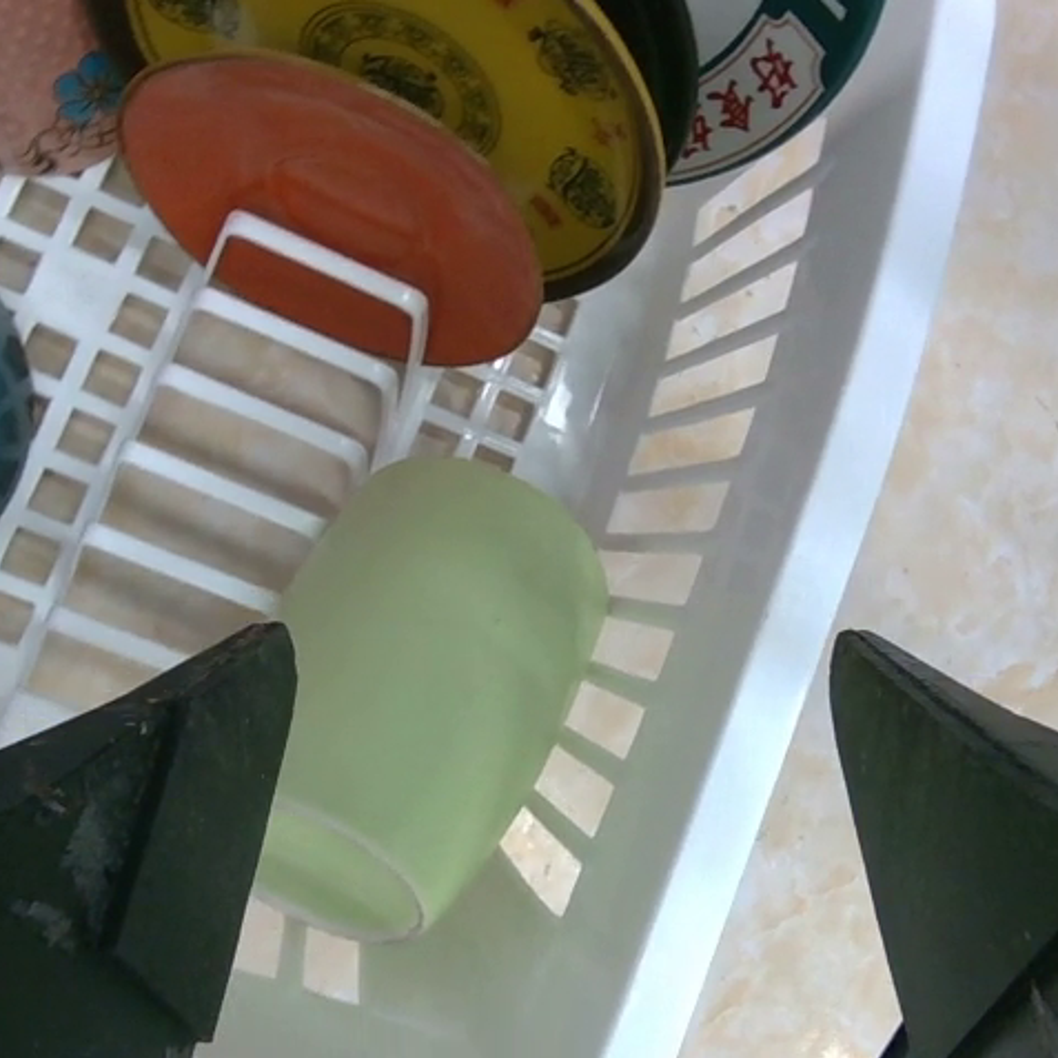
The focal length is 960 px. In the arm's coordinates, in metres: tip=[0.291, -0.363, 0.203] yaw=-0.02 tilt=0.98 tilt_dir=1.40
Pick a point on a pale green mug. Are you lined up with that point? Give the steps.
Pale green mug: pixel (444, 608)
Where the gripper would land if it went straight down: (487, 645)
Offset right in the picture ≈ -0.009 m
Offset up in the picture ≈ 0.009 m
Picture right, in the arm's axes = (cos(yaw), sin(yaw)) = (cos(-0.02), sin(-0.02)) = (1.000, -0.020)
Picture up, in the arm's axes = (-sin(yaw), cos(yaw)) = (0.020, 1.000)
Move = offset right · picture right + offset up · picture up = -0.009 · (1.000, -0.020) + 0.009 · (0.020, 1.000) = (-0.009, 0.009) m
New position = tip + move = (0.291, -0.363) + (-0.009, 0.009) = (0.282, -0.354) m
Length of the move = √((-0.009)² + 0.009²) = 0.013 m
Lined up (within 0.02 m)? 0.013 < 0.02, so yes
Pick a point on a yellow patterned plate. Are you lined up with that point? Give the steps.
Yellow patterned plate: pixel (515, 67)
Where the gripper would land if it went straight down: (487, 645)
Offset right in the picture ≈ 0.005 m
Offset up in the picture ≈ 0.138 m
Picture right, in the arm's axes = (cos(yaw), sin(yaw)) = (cos(-0.02), sin(-0.02)) = (1.000, -0.020)
Picture up, in the arm's axes = (-sin(yaw), cos(yaw)) = (0.020, 1.000)
Move = offset right · picture right + offset up · picture up = 0.005 · (1.000, -0.020) + 0.138 · (0.020, 1.000) = (0.008, 0.138) m
New position = tip + move = (0.291, -0.363) + (0.008, 0.138) = (0.299, -0.225) m
Length of the move = √(0.008² + 0.138²) = 0.138 m
Lined up (within 0.02 m)? 0.138 ≥ 0.02, so no
